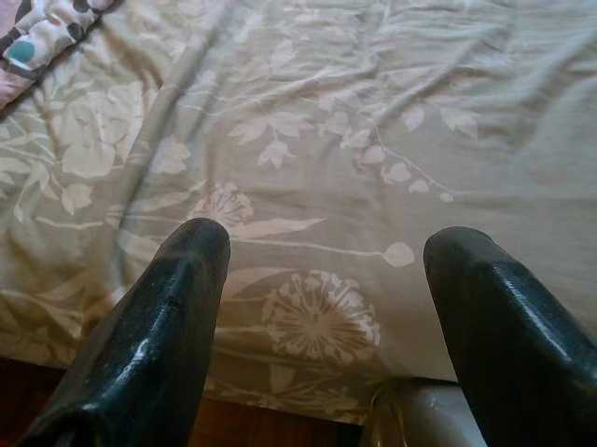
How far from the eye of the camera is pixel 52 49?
0.384 metres

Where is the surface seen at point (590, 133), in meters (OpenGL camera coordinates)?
(0.264, 0.079, -0.332)

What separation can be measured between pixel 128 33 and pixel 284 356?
38.3cm

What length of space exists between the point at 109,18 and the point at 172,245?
45.9 centimetres

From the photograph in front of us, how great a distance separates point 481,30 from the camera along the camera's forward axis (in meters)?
0.413

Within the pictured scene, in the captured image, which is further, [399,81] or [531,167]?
[399,81]

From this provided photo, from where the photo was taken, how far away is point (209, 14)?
0.437 meters

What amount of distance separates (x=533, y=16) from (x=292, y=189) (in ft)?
1.177

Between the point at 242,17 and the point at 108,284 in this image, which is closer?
the point at 108,284

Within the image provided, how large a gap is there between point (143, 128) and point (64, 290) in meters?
0.156

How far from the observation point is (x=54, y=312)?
29.8 cm

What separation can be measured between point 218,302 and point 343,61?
361 millimetres

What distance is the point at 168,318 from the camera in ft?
0.197

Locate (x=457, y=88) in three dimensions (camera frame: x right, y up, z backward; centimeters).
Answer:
(15.9, 13.2, -36.8)

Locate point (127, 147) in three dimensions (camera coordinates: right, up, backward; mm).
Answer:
(-152, 67, -338)

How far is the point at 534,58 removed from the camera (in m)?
0.386

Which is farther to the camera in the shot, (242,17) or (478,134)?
(242,17)

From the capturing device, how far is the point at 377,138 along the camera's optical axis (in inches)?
13.41

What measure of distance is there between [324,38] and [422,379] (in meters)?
0.354

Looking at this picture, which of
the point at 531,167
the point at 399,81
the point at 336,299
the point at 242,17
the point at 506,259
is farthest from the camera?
the point at 242,17

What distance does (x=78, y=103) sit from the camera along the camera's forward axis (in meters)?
0.366

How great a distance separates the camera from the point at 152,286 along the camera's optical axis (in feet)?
0.216

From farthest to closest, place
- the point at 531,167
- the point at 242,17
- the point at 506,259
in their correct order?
the point at 242,17
the point at 531,167
the point at 506,259
